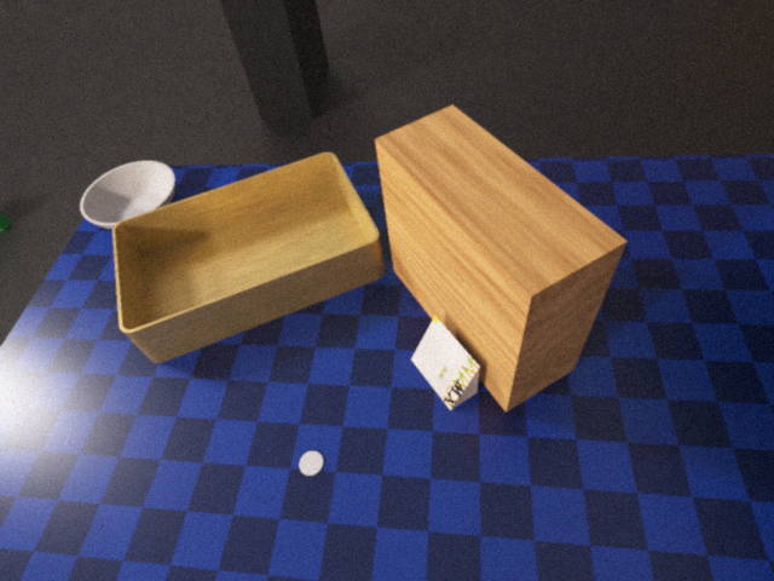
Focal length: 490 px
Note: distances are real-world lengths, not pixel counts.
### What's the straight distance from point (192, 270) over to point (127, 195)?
0.17 metres

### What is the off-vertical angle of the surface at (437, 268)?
0°

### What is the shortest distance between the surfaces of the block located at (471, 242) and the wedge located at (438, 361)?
0.01 metres

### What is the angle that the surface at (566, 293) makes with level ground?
90°

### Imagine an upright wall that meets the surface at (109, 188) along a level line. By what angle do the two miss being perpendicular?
56°

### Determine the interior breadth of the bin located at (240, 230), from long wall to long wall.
0.15 metres

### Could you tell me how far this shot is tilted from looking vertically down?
38°

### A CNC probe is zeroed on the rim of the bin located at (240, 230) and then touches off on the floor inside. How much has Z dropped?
0.05 metres

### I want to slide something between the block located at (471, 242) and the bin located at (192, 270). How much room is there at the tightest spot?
0.01 metres

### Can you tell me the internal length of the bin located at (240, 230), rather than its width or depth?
0.24 metres

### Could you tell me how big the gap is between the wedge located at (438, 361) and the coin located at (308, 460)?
0.11 metres

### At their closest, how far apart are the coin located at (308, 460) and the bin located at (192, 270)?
0.14 metres

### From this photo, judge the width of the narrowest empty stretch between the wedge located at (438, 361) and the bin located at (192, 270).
0.10 metres

